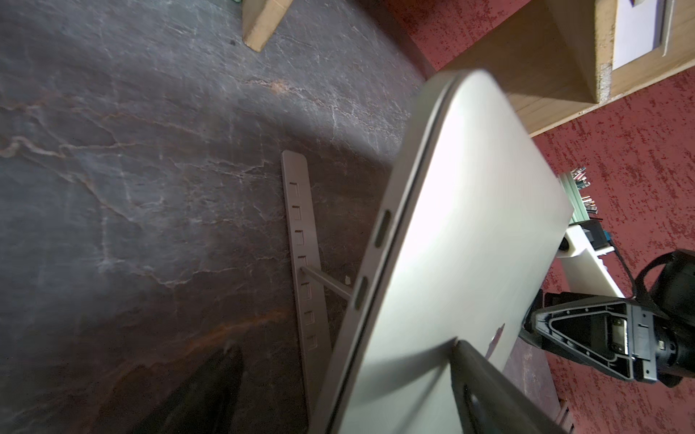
1. Tell me if the point at x=495, y=127 is beyond 3 centimeters from the camera.
yes
2. Tell me if the point at x=618, y=356 is beyond 40 centimeters from the camera.
no
3. Tell me if the point at x=208, y=352 is beyond 27 centimeters from the camera.
no
4. Tell me if the point at x=219, y=30 is beyond 7.7 centimeters from the camera.
yes
5. Tell me if the point at x=450, y=277 is beyond 4.9 centimeters from the camera.
yes
6. Tell me if the point at x=323, y=137 is beyond 49 centimeters from the camera.
no
7. please estimate depth for the point at x=580, y=293
[cm]
28.2
8. distance from the point at x=450, y=277 to the point at x=618, y=356? [cm]
28.5
